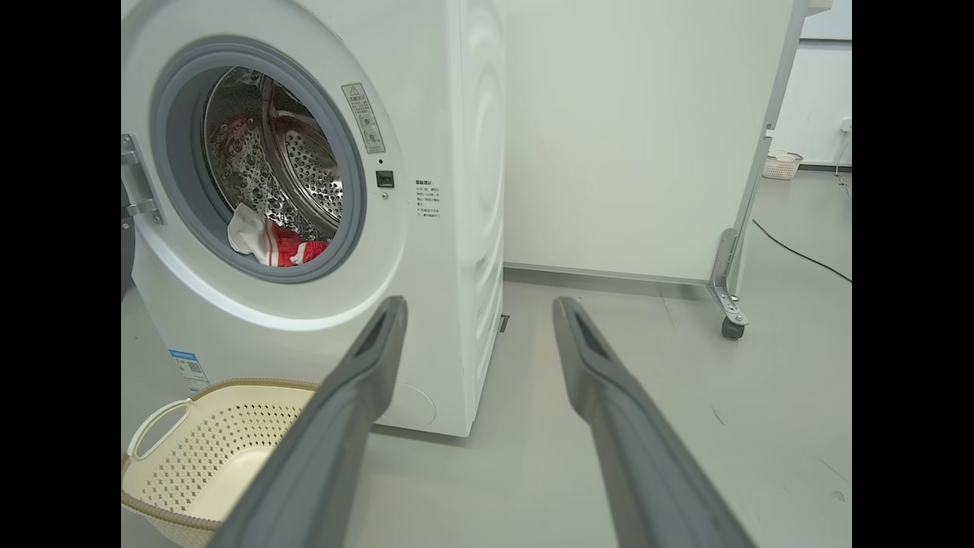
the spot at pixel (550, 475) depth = 612mm
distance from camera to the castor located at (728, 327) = 971mm
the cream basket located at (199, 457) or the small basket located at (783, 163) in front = the cream basket
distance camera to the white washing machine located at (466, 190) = 475mm
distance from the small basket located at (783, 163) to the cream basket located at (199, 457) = 3241mm
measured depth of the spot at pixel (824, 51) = 2502mm
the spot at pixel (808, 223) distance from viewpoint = 1788mm
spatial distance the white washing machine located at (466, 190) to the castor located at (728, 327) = 841mm
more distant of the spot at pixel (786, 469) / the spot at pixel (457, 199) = the spot at pixel (786, 469)
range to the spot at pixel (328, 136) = 452mm
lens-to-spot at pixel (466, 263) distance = 517mm
